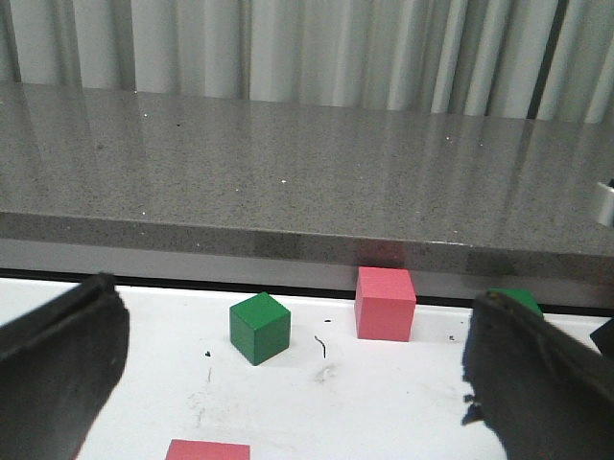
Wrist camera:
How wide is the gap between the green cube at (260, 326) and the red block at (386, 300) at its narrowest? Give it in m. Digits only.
0.08
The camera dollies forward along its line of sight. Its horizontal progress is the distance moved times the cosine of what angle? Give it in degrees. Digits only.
30
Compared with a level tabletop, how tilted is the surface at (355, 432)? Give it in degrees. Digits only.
0
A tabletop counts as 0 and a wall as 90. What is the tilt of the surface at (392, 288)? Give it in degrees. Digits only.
0
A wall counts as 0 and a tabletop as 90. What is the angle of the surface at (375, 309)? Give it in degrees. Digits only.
0
